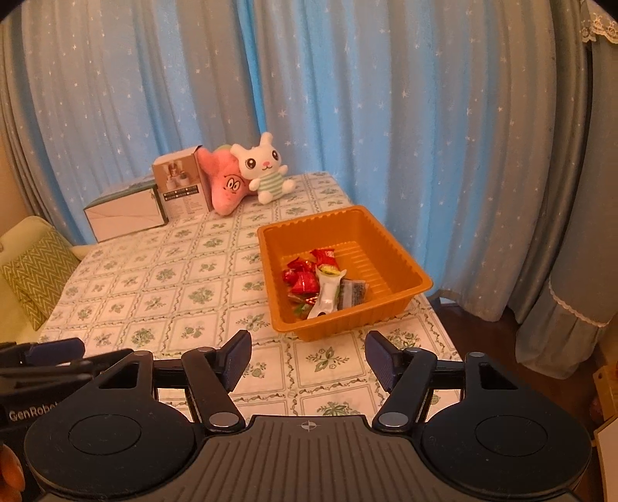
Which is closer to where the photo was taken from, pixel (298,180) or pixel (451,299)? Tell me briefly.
Should be pixel (298,180).
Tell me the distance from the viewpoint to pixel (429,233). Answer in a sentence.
The camera is 110.1 centimeters from pixel (429,233).
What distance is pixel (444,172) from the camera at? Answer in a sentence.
I'd estimate 94.2 centimeters.
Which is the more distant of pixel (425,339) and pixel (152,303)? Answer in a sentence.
Pixel (152,303) is the more distant one.
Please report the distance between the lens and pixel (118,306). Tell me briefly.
Roughly 50.7 centimeters from the viewpoint.
